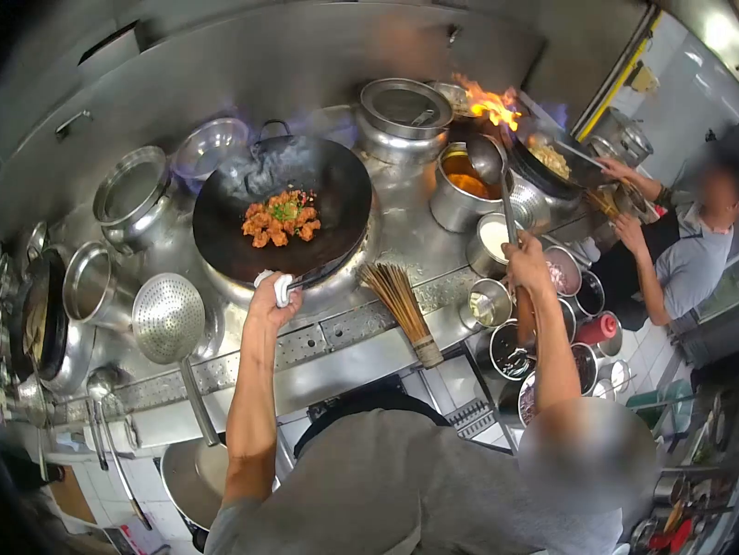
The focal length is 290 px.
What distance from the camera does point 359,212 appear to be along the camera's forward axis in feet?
2.056

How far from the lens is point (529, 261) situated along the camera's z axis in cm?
40.9

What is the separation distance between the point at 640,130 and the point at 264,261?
1868mm

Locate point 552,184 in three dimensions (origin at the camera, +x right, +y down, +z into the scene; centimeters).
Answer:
(67.7, -34.4, 85.8)

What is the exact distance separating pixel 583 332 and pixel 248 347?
0.905 meters

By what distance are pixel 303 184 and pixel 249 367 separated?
1.680 ft

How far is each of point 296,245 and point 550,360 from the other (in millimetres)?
608

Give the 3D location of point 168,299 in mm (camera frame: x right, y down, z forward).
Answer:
(-540, 63, 622)

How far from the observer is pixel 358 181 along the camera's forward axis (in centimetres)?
65.1

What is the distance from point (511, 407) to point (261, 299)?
0.667 metres

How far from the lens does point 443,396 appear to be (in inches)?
50.69

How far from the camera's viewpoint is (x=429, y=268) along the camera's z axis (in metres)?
0.807

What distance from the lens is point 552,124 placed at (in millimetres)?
994

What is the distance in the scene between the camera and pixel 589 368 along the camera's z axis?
610mm

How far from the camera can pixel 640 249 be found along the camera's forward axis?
555 millimetres

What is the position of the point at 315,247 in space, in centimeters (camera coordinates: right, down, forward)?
(-13.0, -7.1, 67.5)

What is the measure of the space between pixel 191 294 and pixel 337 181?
0.471 meters

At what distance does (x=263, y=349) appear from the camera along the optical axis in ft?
1.449
